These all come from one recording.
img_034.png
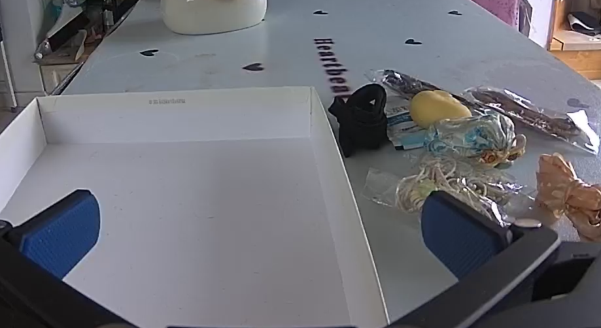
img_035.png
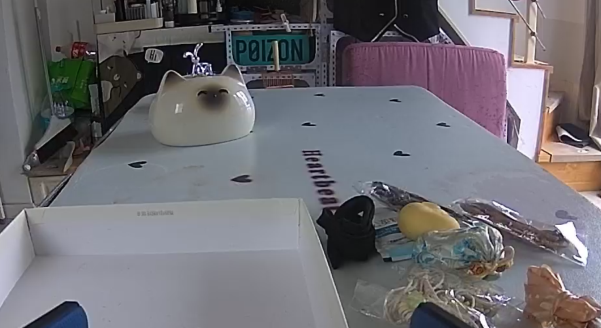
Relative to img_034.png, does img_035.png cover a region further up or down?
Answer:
up
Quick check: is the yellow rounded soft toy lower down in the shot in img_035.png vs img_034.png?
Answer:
yes
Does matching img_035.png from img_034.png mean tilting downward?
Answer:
no
